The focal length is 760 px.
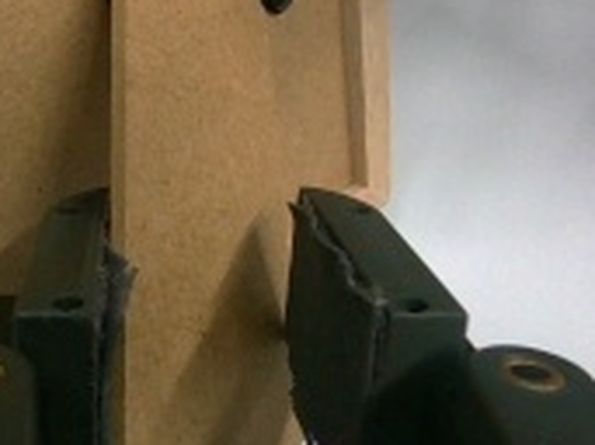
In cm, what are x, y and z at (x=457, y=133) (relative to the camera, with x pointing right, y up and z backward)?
(4.2, 2.4, -21.9)

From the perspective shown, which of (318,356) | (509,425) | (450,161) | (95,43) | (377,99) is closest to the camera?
(509,425)

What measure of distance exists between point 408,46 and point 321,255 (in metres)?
0.15

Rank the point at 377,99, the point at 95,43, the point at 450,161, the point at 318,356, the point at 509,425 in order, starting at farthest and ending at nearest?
the point at 450,161 > the point at 377,99 > the point at 95,43 > the point at 318,356 > the point at 509,425

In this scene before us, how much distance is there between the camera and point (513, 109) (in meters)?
0.23

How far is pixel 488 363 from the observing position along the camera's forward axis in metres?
0.08

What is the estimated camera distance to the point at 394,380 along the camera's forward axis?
79mm

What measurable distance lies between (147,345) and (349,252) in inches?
1.00

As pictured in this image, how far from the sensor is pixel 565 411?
0.07 metres

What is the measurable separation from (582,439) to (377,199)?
0.13 meters

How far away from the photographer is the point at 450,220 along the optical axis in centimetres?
20.2

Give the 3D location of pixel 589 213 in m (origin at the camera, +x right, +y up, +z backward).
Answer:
(0.075, 0.002, -0.220)

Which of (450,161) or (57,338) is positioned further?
(450,161)

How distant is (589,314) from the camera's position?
20.2 centimetres

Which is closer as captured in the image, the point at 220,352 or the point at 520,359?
the point at 520,359

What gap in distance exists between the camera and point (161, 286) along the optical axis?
89 mm

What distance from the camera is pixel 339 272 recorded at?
0.09m

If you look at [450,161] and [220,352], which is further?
[450,161]

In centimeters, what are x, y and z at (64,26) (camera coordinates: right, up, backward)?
(-3.7, 3.2, -11.7)

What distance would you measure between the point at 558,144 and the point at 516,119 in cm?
1.3

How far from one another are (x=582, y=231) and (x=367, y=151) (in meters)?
0.07

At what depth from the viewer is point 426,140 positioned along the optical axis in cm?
21.3

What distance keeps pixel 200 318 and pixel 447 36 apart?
6.61 inches
